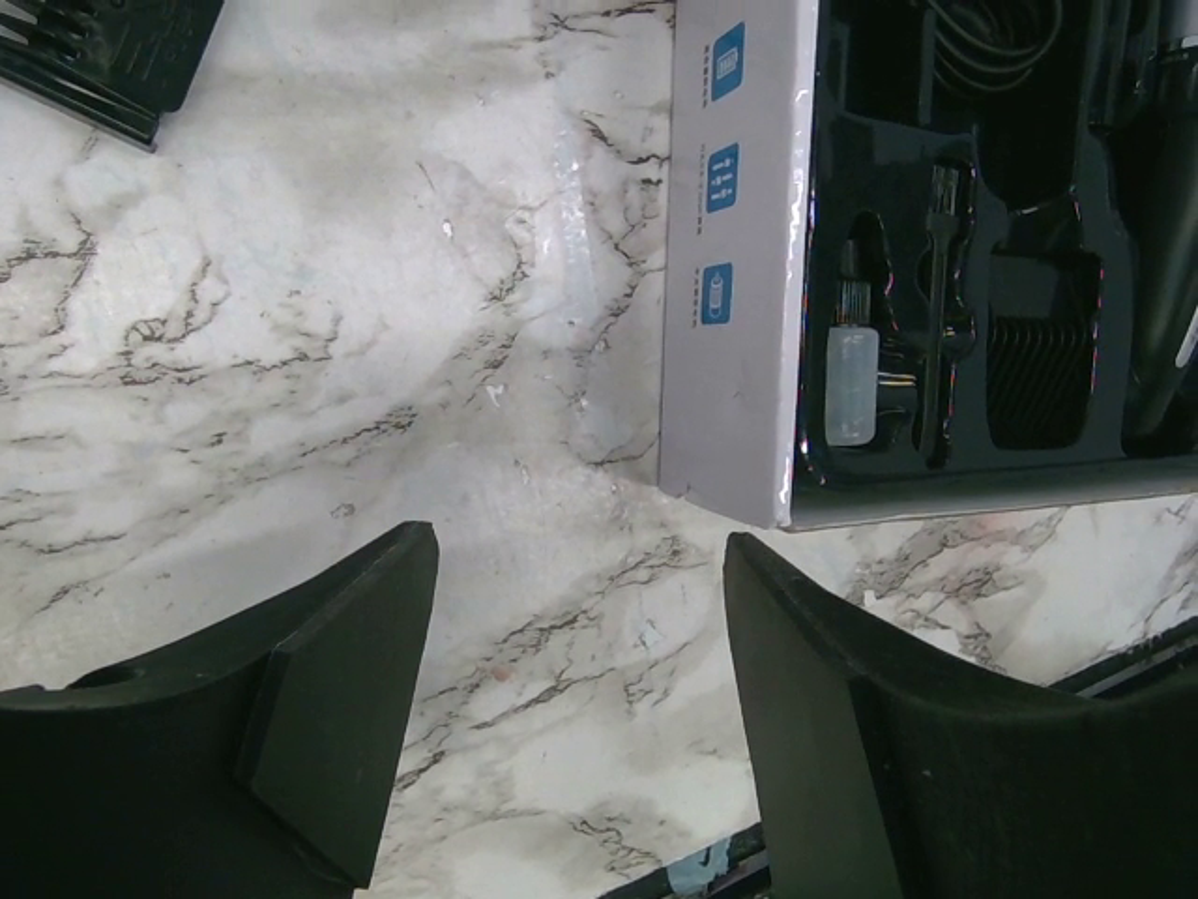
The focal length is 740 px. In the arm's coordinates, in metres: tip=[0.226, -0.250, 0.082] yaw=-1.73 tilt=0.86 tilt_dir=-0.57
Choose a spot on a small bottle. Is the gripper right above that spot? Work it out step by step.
Small bottle: at (852, 384)
Going straight down, the gripper lands at: (481, 500)
Gap right in the image: about 0.085 m
Gap up in the image: about 0.033 m
Image right, in the arm's axes = (cos(yaw), sin(yaw)) = (cos(-1.73), sin(-1.73)) = (-0.159, -0.987)
Image up, in the arm's axes = (-sin(yaw), cos(yaw)) = (0.987, -0.159)
Move = gap right * image right + gap up * image up = 0.085 * (-0.159, -0.987) + 0.033 * (0.987, -0.159) = (0.019, -0.089) m
New position = tip + move = (0.226, -0.250) + (0.019, -0.089) = (0.245, -0.339) m
Length of the move = sqrt(0.019^2 + (-0.089)^2) = 0.091 m
Lined up (within 0.02 m)? 0.091 >= 0.02, so no
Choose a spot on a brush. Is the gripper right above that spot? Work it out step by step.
Brush: at (942, 281)
Going straight down, the gripper lands at: (481, 500)
Gap right in the image: about 0.116 m
Gap up in the image: about 0.061 m
Image right, in the arm's axes = (cos(yaw), sin(yaw)) = (cos(-1.73), sin(-1.73)) = (-0.159, -0.987)
Image up, in the arm's axes = (-sin(yaw), cos(yaw)) = (0.987, -0.159)
Move = gap right * image right + gap up * image up = 0.116 * (-0.159, -0.987) + 0.061 * (0.987, -0.159) = (0.042, -0.124) m
New position = tip + move = (0.226, -0.250) + (0.042, -0.124) = (0.268, -0.374) m
Length of the move = sqrt(0.042^2 + (-0.124)^2) = 0.131 m
Lined up (within 0.02 m)? 0.131 >= 0.02, so no
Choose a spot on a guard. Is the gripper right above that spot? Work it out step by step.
Guard: at (1039, 356)
Going straight down, the gripper lands at: (481, 500)
Gap right in the image: about 0.161 m
Gap up in the image: about 0.041 m
Image right, in the arm's axes = (cos(yaw), sin(yaw)) = (cos(-1.73), sin(-1.73)) = (-0.159, -0.987)
Image up, in the arm's axes = (-sin(yaw), cos(yaw)) = (0.987, -0.159)
Move = gap right * image right + gap up * image up = 0.161 * (-0.159, -0.987) + 0.041 * (0.987, -0.159) = (0.015, -0.165) m
New position = tip + move = (0.226, -0.250) + (0.015, -0.165) = (0.241, -0.415) m
Length of the move = sqrt(0.015^2 + (-0.165)^2) = 0.166 m
Lined up (within 0.02 m)? 0.166 >= 0.02, so no
